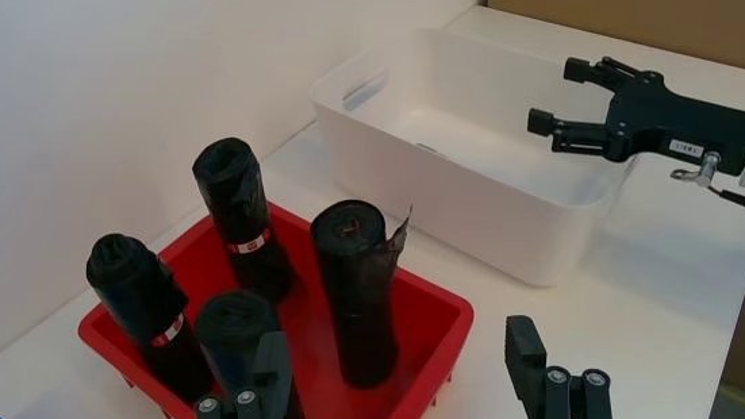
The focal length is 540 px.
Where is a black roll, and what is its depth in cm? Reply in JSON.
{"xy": [227, 173], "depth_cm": 36.7}
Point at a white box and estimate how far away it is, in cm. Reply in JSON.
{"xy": [422, 116], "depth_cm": 67.4}
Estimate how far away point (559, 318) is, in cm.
45.3
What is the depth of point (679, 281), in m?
0.474
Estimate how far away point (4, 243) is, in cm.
42.2
